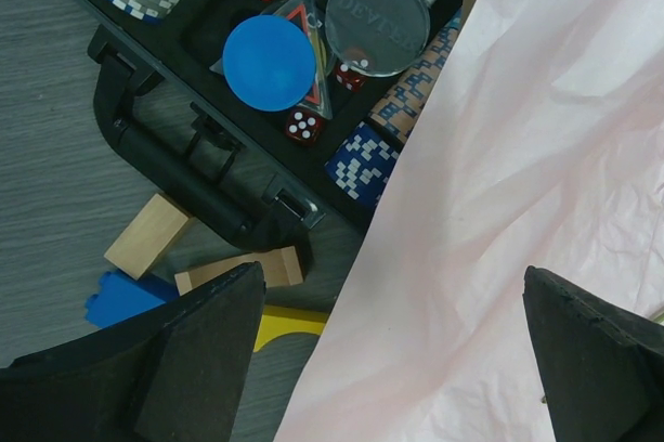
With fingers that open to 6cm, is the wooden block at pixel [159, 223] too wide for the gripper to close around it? No
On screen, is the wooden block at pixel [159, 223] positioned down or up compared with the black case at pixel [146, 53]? Down
